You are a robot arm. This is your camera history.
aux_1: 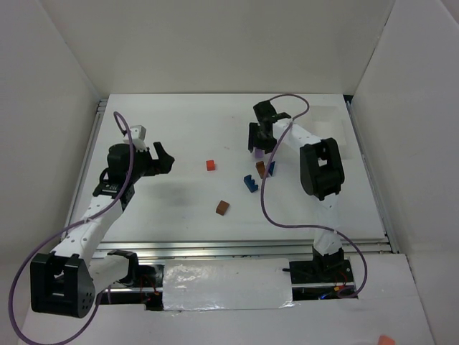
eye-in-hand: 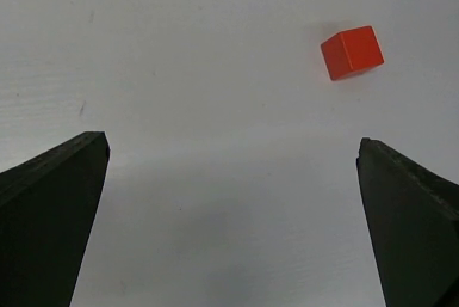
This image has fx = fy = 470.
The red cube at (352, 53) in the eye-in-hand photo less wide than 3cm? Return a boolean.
false

